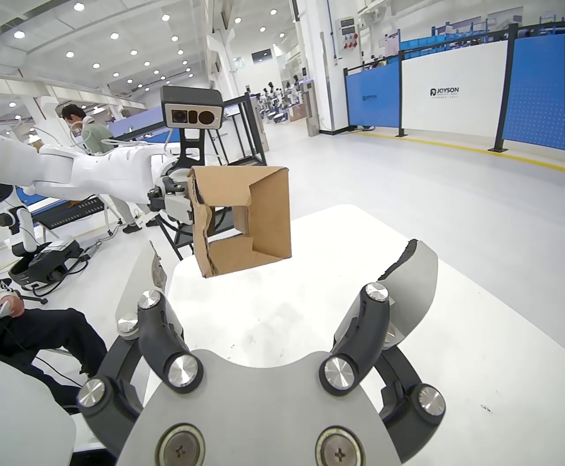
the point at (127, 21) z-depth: 366.8 cm
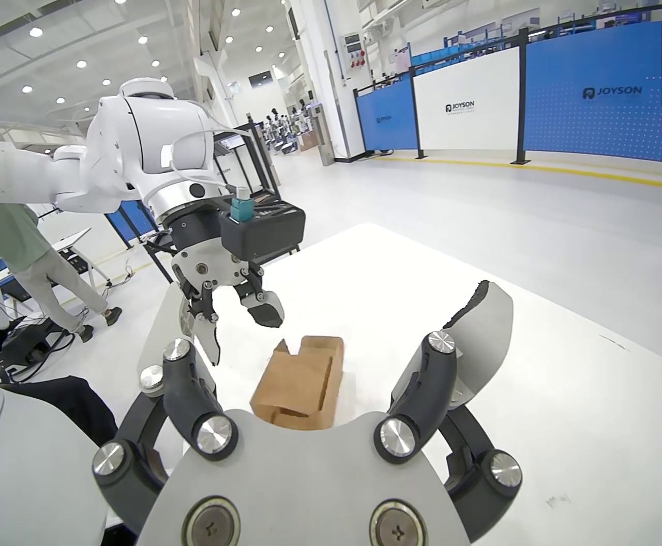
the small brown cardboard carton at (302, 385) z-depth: 28.7 cm
